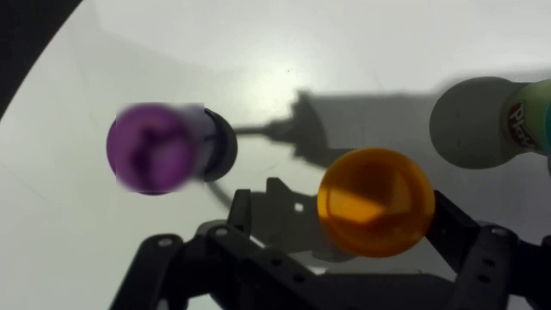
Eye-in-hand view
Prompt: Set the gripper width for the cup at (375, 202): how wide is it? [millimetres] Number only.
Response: 52

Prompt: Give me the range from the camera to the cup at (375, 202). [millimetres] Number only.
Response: 145

